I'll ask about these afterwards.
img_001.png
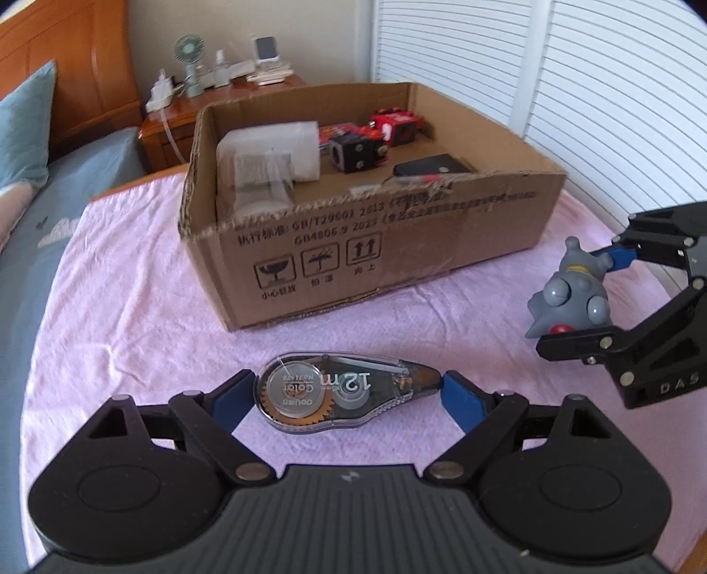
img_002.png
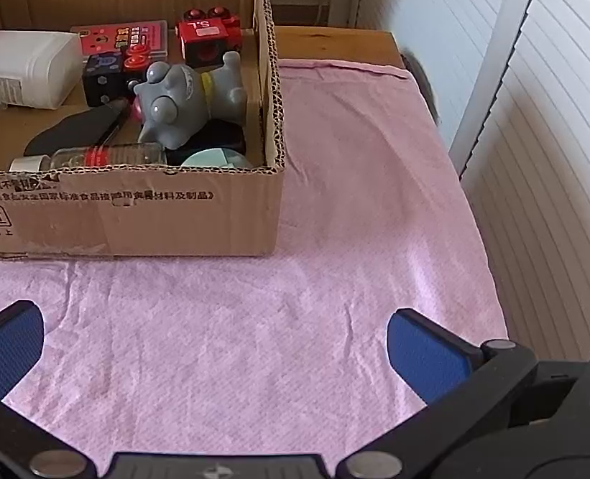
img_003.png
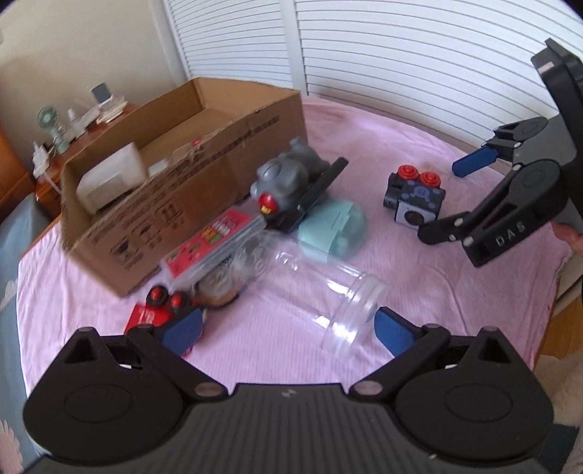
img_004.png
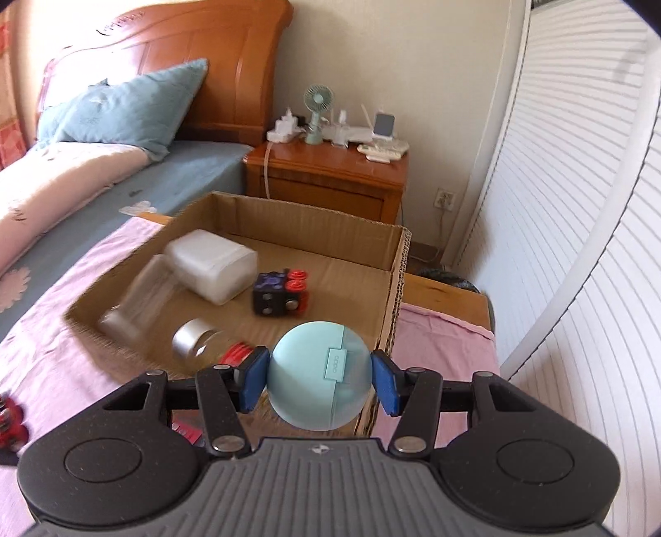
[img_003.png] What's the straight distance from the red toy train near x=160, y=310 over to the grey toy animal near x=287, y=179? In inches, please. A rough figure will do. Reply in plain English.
Measured in 3D, the distance from the red toy train near x=160, y=310 to the grey toy animal near x=287, y=179 is 5 in.
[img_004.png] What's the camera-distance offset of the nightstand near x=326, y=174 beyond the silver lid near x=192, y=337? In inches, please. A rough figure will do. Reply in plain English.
The distance from the camera to the nightstand near x=326, y=174 exceeds that to the silver lid near x=192, y=337 by 23 in.
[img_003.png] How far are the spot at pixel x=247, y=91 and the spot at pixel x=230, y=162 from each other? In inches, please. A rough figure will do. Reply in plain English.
Between the spot at pixel x=247, y=91 and the spot at pixel x=230, y=162, the distance is 5 in.
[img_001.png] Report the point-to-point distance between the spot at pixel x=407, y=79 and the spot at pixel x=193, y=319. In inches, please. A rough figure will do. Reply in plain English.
Measured point to point, the spot at pixel x=407, y=79 and the spot at pixel x=193, y=319 are 41 in apart.
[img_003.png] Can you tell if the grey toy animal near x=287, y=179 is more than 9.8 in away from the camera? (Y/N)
N
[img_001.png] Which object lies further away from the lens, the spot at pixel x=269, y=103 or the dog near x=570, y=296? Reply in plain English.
Given the spot at pixel x=269, y=103 and the dog near x=570, y=296, the farther one from the lens is the spot at pixel x=269, y=103.
